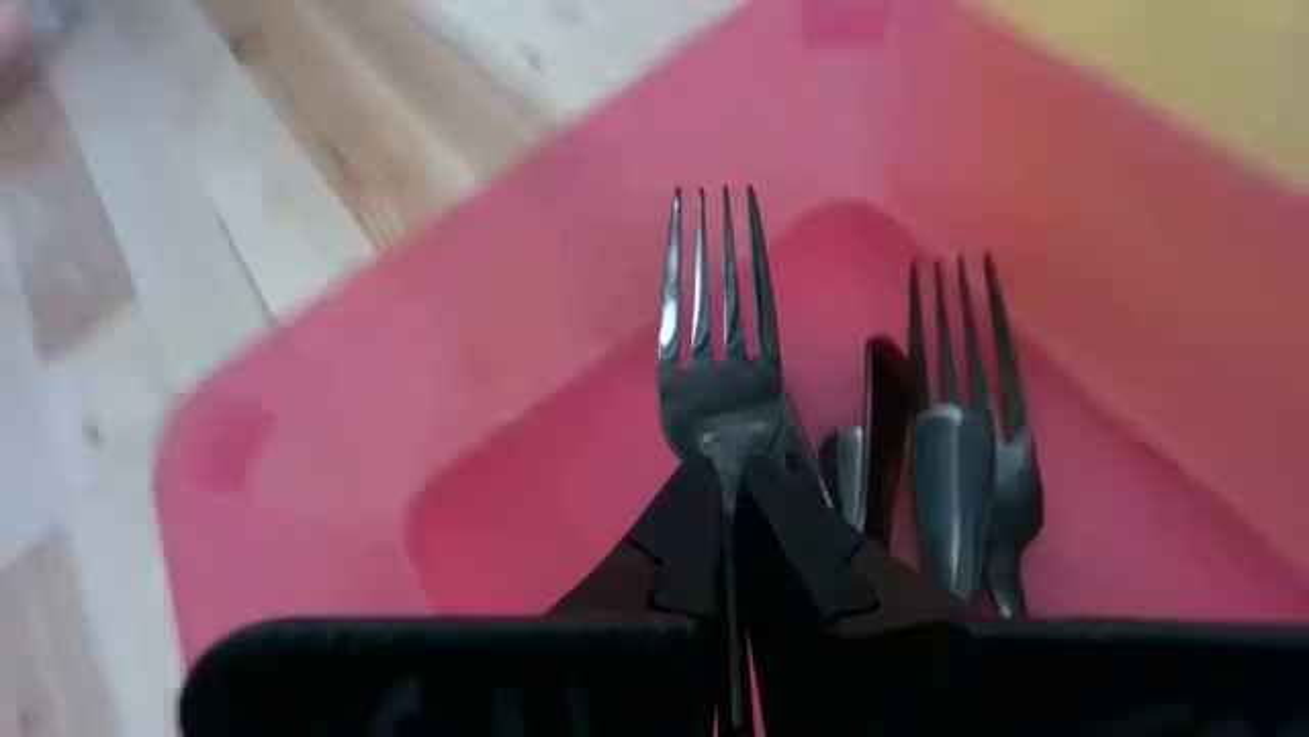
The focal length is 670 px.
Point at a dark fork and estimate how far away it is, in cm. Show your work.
Location: (952, 451)
Edge pixels: (912, 433), (992, 432)
Apparent size = sqrt((992 - 912)^2 + (433 - 432)^2) = 80 px
True size ≈ 1.7 cm
Distance = focal length * true size / apparent size = 670 * 1.7 / 80 = 14.2 cm
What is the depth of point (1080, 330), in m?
0.160
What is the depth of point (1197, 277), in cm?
15.8
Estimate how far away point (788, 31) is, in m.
0.237
